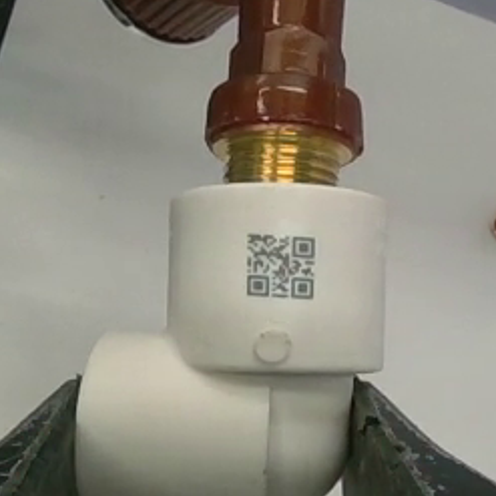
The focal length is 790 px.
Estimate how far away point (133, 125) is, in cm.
49.8
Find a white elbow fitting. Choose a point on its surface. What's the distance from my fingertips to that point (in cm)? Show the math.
Where the fingertips would meet: at (225, 404), depth ≈ 14.9 cm
White elbow fitting: at (211, 422), depth ≈ 12.4 cm
Forward = object depth - fingertip depth = 12.4 - 14.9 = -2.5 cm
Right of the fingertips ≈ -0.1 cm
Down from the fingertips ≈ -0.1 cm
Total distance = √(forward² + right² + down²) = √((-2.5)² + (-0.1)² + (-0.1)²) = 2.5 cm
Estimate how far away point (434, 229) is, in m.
0.548
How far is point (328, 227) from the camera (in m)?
0.123
